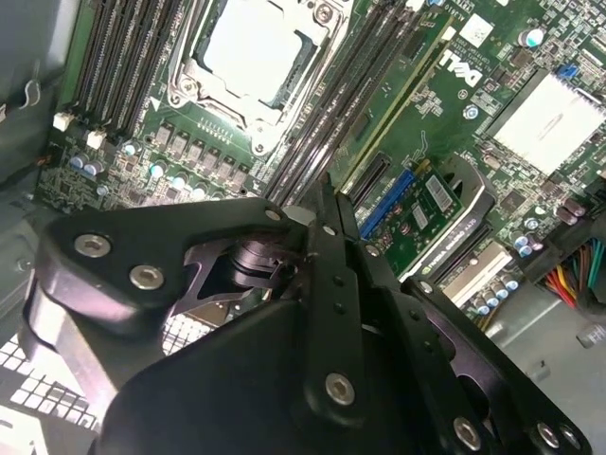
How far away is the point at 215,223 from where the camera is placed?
0.10m

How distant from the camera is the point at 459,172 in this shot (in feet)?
0.61

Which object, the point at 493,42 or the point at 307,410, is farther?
the point at 493,42

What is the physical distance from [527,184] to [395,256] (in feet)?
0.35

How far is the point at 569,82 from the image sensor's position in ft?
0.65

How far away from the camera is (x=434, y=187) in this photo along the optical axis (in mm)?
196

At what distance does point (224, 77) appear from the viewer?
0.673 feet

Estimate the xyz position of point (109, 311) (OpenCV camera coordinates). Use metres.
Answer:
(-0.035, 0.016, 0.067)

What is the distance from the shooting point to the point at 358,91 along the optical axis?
0.684 ft

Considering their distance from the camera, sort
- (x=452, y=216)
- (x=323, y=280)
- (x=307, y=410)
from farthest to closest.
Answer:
(x=452, y=216)
(x=323, y=280)
(x=307, y=410)

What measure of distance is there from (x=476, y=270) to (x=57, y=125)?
0.28 metres

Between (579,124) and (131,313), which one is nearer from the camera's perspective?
(131,313)

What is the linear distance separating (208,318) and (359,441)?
0.21 metres

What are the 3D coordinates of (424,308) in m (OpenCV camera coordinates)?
(0.038, 0.026, 0.117)

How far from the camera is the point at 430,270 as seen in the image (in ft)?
0.60

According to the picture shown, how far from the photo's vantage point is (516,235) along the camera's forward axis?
24.4 centimetres

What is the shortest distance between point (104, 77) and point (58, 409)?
0.17 meters

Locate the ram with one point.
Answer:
(401, 100)
